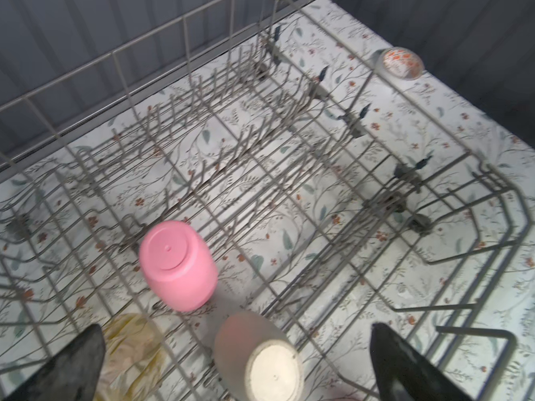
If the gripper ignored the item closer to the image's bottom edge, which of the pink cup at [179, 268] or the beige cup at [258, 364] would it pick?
the pink cup
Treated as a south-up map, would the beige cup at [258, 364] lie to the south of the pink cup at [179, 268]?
no
